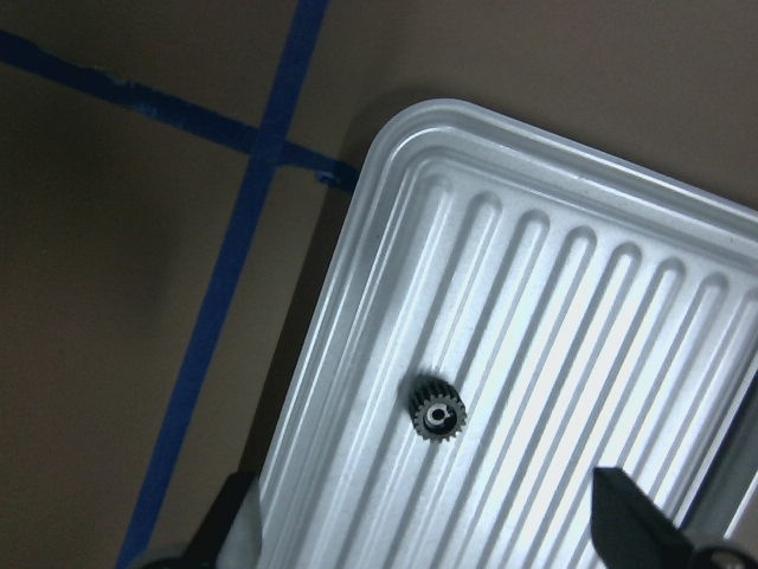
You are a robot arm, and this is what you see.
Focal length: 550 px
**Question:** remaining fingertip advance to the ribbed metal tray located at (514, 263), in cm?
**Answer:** 5.7 cm

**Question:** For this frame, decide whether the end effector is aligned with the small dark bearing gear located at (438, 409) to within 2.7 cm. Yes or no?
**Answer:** yes

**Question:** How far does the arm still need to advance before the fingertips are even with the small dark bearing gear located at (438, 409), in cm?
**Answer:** 5.6 cm

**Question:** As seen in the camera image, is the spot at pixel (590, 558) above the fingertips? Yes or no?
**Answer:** no

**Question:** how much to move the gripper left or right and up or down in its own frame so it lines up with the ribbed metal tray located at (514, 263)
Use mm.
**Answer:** right by 39 mm and up by 62 mm

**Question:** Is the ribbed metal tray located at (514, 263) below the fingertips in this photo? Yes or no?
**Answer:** no

